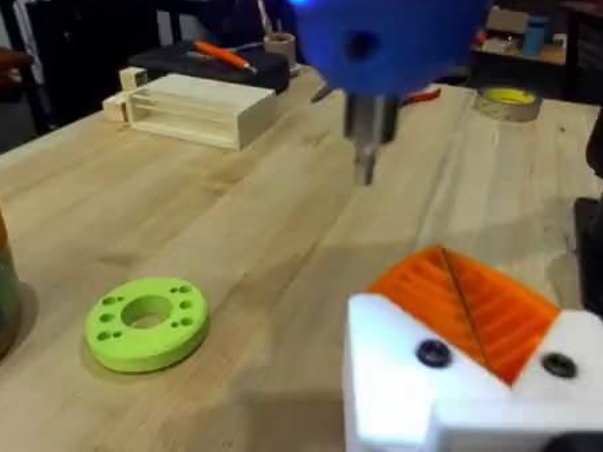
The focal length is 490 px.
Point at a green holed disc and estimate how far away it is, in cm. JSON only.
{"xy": [146, 322], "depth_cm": 38.5}
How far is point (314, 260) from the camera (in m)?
0.463
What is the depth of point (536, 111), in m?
0.799
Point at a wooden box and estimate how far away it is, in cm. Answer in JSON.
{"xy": [205, 111], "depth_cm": 67.4}
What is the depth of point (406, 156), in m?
0.665
